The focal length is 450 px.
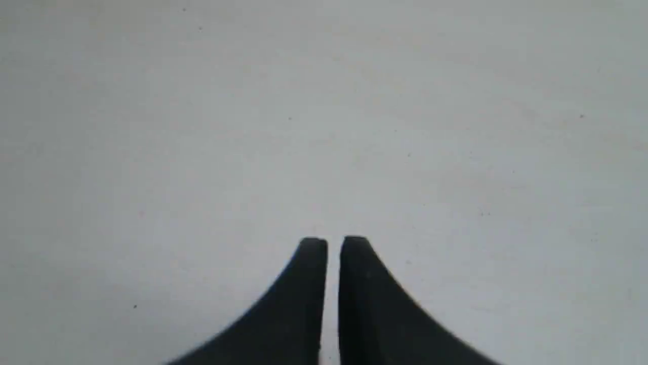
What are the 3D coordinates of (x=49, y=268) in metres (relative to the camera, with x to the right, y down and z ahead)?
(-0.211, 0.075, 0.350)

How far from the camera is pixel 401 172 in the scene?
1.148 ft

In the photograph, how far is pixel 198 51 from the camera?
404 millimetres

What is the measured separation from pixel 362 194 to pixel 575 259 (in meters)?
0.155

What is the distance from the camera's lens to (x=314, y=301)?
3.33 inches

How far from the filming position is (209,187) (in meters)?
0.361

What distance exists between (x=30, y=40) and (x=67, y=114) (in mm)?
95

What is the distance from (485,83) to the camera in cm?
36.8

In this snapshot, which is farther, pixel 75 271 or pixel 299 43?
pixel 299 43

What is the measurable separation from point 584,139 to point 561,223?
0.070m

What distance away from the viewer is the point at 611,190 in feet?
1.083

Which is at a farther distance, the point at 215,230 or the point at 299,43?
the point at 299,43

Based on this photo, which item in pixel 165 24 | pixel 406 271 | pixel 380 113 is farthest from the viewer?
pixel 165 24

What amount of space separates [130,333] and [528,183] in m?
0.310

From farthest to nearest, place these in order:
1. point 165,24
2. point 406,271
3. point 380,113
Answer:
point 165,24 > point 380,113 > point 406,271

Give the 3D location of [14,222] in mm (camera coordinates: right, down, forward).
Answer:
(-249, 41, 365)

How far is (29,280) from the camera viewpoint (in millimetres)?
348

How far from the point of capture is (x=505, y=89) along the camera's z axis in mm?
364

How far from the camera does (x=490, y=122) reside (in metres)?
0.357

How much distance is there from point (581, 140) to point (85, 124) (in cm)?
40.1

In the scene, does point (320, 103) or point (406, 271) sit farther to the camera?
point (320, 103)

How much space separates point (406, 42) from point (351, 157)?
11.5cm

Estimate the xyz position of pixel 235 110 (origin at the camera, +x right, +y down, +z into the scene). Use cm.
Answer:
(-7.5, -5.1, 38.2)
